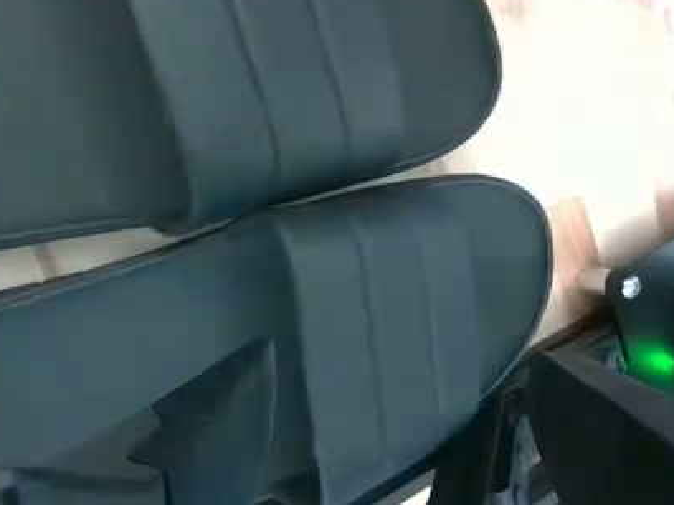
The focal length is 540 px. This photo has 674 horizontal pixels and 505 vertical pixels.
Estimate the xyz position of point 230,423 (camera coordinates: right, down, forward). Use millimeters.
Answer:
(-15, 24, 76)

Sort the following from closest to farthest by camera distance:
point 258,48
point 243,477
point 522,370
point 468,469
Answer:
point 243,477 → point 258,48 → point 468,469 → point 522,370

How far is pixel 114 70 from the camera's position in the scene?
0.152 meters

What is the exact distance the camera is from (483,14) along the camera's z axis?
20.3 centimetres

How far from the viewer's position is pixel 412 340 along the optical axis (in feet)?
0.544

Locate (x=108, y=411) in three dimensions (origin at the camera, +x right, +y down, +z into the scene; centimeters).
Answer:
(-6.8, 4.8, 15.9)

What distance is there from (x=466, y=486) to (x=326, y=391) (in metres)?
0.065

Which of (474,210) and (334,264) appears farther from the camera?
(474,210)

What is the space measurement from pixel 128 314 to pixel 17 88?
0.069m

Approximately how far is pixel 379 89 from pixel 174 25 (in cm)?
5.8

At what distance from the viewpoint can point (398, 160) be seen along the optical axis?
174mm

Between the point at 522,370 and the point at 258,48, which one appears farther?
the point at 522,370

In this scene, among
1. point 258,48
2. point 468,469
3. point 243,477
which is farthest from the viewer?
point 468,469

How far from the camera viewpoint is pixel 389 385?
0.535 ft

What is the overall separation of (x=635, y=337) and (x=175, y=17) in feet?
0.734

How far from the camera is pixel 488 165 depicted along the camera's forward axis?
0.745 feet

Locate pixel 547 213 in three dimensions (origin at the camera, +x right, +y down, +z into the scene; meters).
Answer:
(0.095, -0.017, 0.240)

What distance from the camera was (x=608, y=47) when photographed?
24.7cm

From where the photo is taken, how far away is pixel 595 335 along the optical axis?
0.796ft

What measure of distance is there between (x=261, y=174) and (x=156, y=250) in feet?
0.151

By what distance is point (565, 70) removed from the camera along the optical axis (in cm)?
24.0

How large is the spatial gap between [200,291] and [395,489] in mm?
110

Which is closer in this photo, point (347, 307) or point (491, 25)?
point (347, 307)
